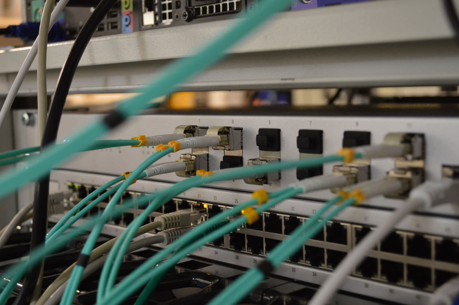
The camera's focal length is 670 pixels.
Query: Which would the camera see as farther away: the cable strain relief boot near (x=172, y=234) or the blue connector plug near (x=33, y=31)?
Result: blue connector plug
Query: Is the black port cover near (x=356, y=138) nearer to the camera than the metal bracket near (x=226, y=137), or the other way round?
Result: black port cover
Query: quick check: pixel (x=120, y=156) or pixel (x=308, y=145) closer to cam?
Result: pixel (x=308, y=145)
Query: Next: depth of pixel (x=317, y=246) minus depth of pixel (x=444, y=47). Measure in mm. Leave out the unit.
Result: 58
